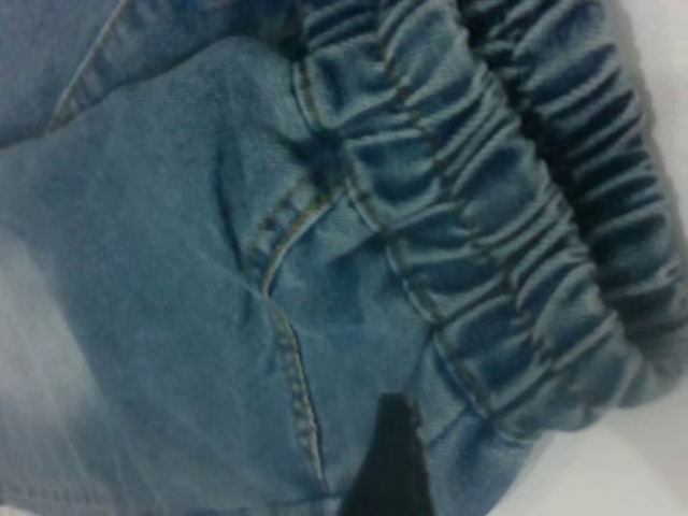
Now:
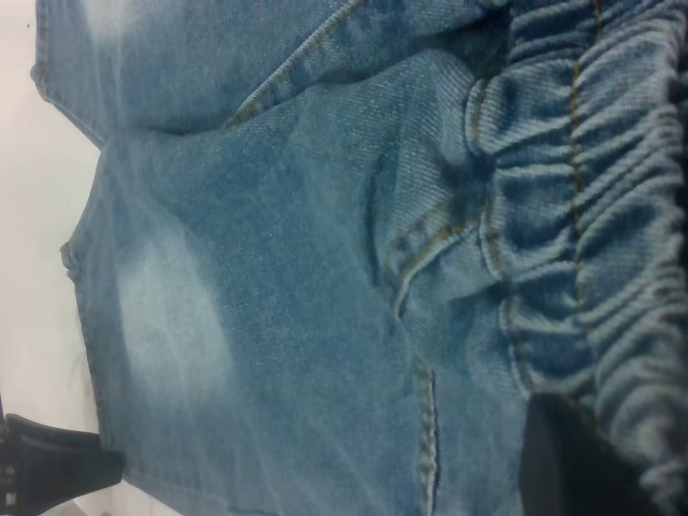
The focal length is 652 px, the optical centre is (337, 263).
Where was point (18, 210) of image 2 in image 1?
out of view
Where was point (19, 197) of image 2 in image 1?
out of view
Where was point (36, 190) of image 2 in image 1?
out of view
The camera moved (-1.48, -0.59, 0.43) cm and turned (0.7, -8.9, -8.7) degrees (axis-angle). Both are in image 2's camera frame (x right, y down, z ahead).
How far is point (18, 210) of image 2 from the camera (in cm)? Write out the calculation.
Same point in image 1: out of view, so can't triangulate
Estimated depth ~ 59.3 cm
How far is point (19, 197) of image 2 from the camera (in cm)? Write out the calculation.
Same point in image 1: out of view, so can't triangulate
Estimated depth ~ 58.3 cm
